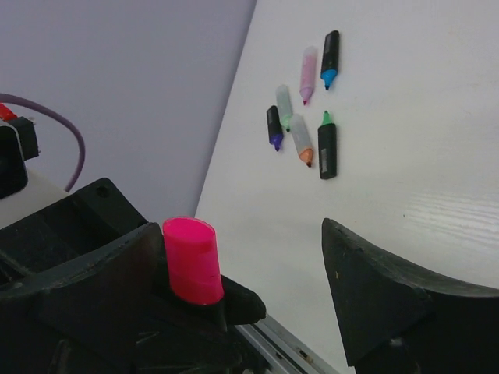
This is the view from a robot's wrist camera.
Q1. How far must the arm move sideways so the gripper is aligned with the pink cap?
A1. Left by 1.8 centimeters.

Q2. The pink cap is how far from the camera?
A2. Around 11.8 centimeters.

